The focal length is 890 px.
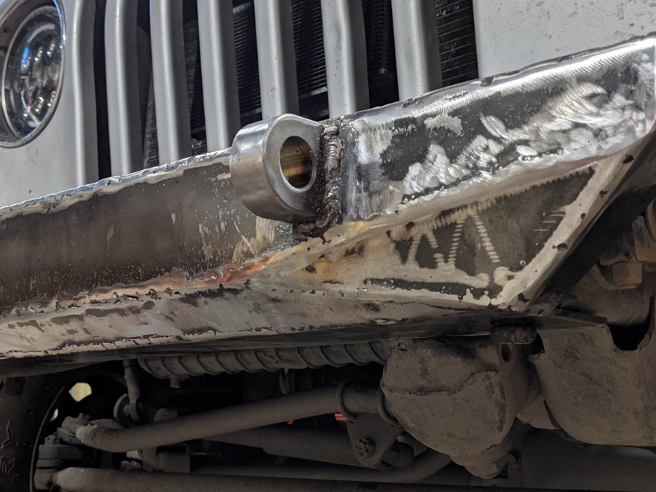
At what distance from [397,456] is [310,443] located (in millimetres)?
207

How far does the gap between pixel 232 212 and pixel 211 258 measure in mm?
60

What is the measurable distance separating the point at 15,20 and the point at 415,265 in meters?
1.51

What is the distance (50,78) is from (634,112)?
1.50m

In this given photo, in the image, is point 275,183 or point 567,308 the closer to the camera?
point 275,183

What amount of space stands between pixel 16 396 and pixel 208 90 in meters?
0.92

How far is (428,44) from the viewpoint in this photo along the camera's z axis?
1.37 metres

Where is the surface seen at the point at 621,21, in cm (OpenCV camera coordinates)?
(39, -30, 119)

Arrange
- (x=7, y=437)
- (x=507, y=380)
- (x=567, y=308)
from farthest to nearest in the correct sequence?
(x=7, y=437), (x=507, y=380), (x=567, y=308)

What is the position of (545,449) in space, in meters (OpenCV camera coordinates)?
(0.44, 0.41, 1.83)

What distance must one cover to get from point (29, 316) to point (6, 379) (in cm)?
93

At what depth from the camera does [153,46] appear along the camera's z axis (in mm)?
1700

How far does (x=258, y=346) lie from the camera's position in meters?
1.34

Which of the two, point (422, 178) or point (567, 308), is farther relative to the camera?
point (567, 308)

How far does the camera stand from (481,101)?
0.86m

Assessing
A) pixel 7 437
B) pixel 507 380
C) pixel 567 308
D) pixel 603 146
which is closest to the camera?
pixel 603 146

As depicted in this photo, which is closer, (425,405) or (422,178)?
(422,178)

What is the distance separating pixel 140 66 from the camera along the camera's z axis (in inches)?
73.5

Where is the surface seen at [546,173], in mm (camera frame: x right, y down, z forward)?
(199, -66, 821)

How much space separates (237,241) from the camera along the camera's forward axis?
3.21 ft

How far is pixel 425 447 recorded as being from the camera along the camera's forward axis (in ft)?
6.08

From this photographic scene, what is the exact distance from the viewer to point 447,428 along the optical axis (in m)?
1.30

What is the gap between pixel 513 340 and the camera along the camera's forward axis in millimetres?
1096
